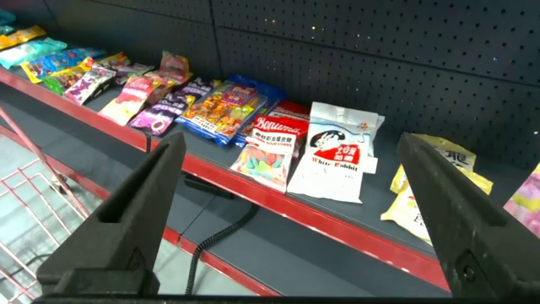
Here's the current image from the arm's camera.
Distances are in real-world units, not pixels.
How far is it from the spot at [402, 199] over to the spot at [213, 50]?
=> Roughly 62.0 centimeters in a straight line.
How far is the candy bags at [338, 156] from where the picture was taken?
=> It's 53.9 centimeters away.
Estimate the true distance between the spot at [64, 230] and the spot at [95, 45].
=> Best guess: 73.5 centimeters.
